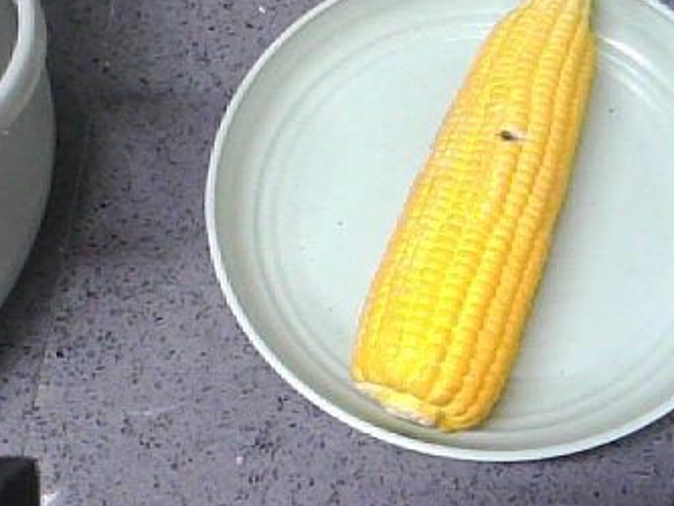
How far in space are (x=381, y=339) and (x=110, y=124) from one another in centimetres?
16.1

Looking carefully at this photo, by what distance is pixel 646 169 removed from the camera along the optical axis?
1.199 feet

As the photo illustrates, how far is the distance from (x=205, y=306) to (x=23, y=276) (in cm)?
7.1

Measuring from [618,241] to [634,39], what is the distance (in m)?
0.08

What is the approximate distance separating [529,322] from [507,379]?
2.4cm

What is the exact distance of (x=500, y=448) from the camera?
1.044ft

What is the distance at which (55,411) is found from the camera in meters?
0.36

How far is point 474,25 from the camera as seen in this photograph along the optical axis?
394 millimetres

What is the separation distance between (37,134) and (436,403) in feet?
0.53

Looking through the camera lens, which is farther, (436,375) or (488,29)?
(488,29)

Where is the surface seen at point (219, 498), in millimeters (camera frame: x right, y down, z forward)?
(-39, 83, 339)

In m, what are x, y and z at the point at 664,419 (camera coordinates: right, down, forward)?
(0.110, 0.056, 0.337)

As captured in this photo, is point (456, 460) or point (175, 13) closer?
point (456, 460)

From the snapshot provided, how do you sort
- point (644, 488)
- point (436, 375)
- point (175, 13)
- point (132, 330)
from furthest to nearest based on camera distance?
point (175, 13) → point (132, 330) → point (644, 488) → point (436, 375)

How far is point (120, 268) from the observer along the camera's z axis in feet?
1.25

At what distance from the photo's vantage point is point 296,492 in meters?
0.34

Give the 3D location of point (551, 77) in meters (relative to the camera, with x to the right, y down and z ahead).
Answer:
(0.072, -0.058, 0.338)

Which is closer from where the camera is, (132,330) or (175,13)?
(132,330)

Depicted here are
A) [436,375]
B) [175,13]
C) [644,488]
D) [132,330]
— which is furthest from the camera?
[175,13]

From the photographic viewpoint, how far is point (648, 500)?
32.6 cm

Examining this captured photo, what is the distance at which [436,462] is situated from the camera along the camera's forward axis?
33.7 centimetres

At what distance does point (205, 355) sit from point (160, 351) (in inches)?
0.64

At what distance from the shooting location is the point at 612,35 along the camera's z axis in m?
0.38
